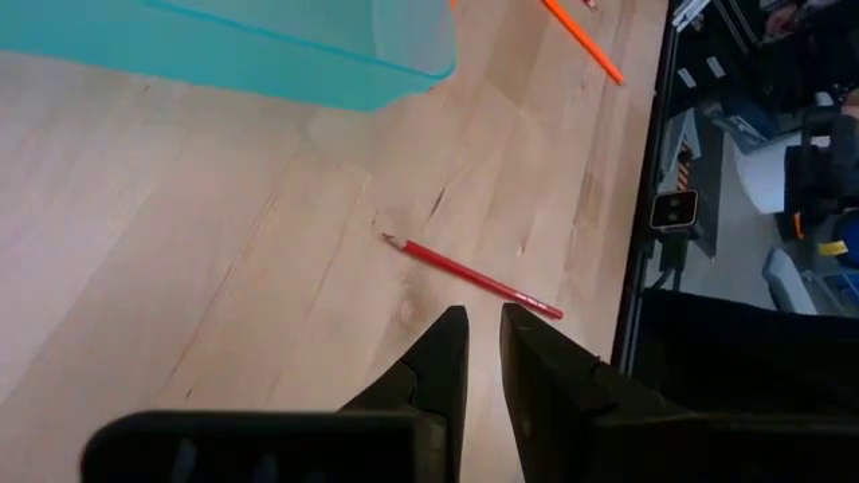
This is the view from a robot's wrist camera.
| tool-frame move to the teal bin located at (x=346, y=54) | Left 0.051 m, up 0.070 m, forward 0.121 m. |
| fingertip distance (the red pencil located at (x=407, y=246)) | 0.177 m. |
